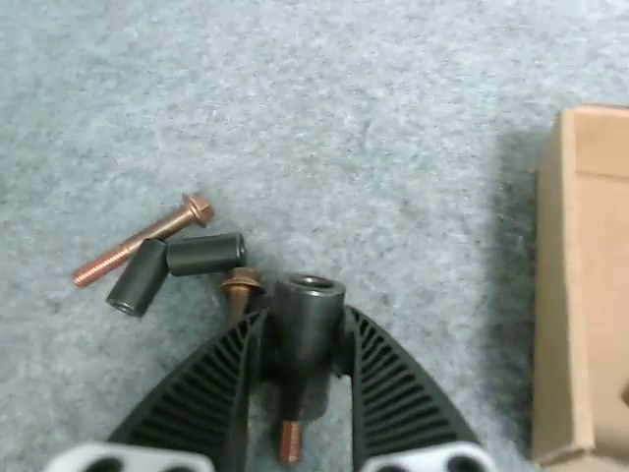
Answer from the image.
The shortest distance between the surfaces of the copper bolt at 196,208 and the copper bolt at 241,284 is 3.3cm.
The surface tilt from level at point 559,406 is 88 deg.
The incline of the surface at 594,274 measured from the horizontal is 1 deg.
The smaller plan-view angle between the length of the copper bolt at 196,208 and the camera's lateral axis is 40 deg.
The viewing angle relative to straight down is 35 deg.
